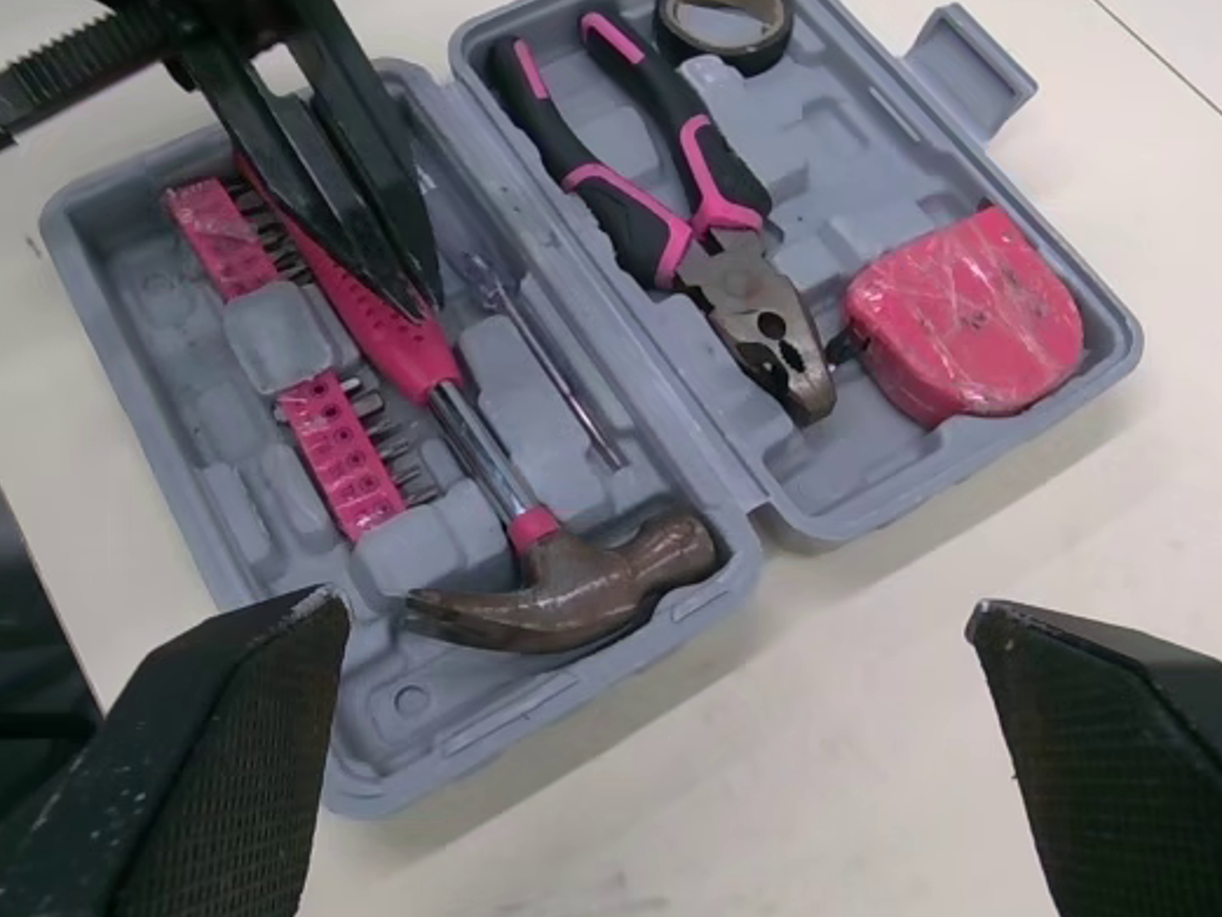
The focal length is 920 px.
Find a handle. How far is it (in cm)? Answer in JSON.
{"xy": [650, 235], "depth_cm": 25.2}
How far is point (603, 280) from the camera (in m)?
0.25
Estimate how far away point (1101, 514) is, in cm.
24.1
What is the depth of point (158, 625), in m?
0.23
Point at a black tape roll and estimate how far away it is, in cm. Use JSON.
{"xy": [686, 45], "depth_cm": 28.3}
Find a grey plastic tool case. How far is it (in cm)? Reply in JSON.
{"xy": [864, 141], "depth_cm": 27.3}
